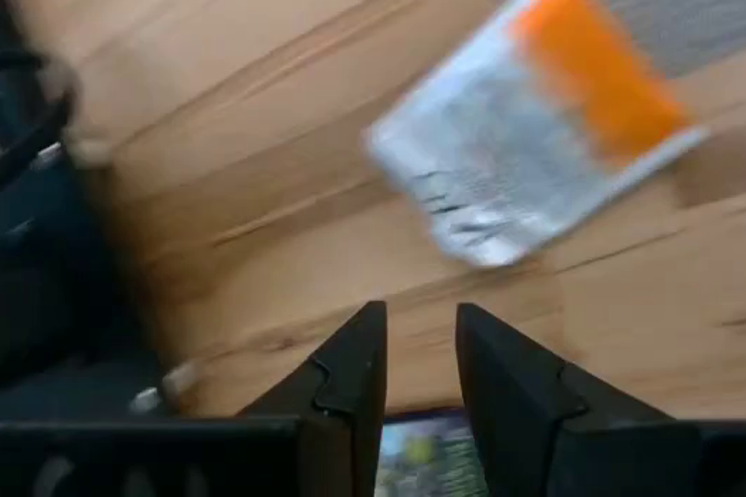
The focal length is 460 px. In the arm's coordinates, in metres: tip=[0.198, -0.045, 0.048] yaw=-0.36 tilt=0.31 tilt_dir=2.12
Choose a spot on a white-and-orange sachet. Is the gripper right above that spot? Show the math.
White-and-orange sachet: pixel (539, 130)
Where the gripper would land: (452, 278)
Error right in the picture: about 0.025 m
Error up in the picture: about 0.049 m
Picture right, in the arm's axes = (cos(yaw), sin(yaw)) = (cos(-0.36), sin(-0.36)) = (0.936, -0.352)
Picture up, in the arm's axes = (-sin(yaw), cos(yaw)) = (0.352, 0.936)
Move = error right * picture right + error up * picture up = 0.025 * (0.936, -0.352) + 0.049 * (0.352, 0.936) = (0.041, 0.037) m
New position = tip + move = (0.198, -0.045) + (0.041, 0.037) = (0.239, -0.008) m
Length of the move = sqrt(0.041^2 + 0.037^2) = 0.055 m
Lined up (within 0.02 m)? 0.055 >= 0.02, so no
